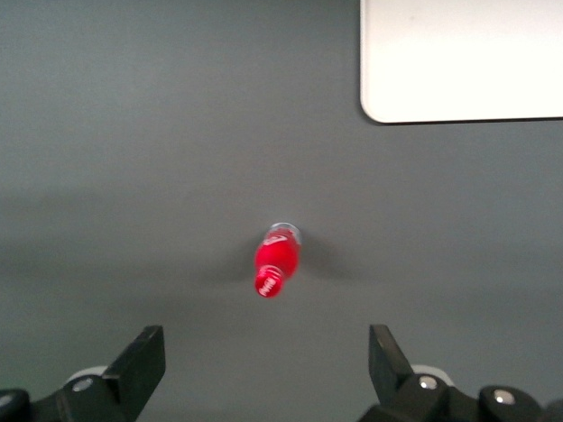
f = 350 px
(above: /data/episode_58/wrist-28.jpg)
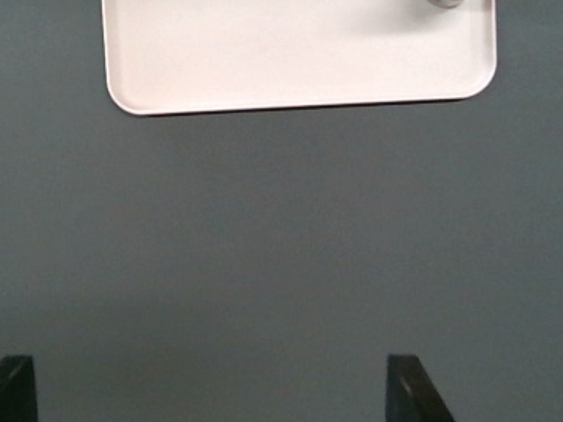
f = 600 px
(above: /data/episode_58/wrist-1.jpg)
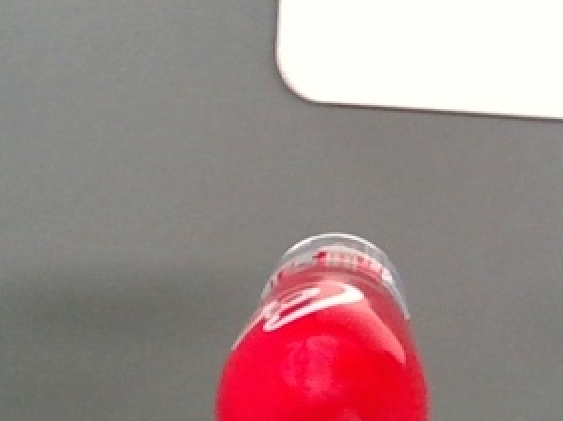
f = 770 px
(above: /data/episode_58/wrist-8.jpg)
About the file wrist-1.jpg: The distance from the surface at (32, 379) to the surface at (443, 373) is 552 millimetres.
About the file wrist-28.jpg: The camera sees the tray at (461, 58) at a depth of 457 millimetres.
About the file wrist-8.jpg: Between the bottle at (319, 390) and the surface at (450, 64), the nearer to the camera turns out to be the bottle at (319, 390).
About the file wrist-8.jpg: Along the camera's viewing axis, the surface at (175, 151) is 565 millimetres out.
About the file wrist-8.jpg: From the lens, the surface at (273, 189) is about 564 millimetres away.
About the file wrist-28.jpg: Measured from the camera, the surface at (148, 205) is 522 millimetres away.
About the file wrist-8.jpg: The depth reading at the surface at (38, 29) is 558 millimetres.
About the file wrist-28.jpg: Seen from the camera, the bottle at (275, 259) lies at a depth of 377 millimetres.
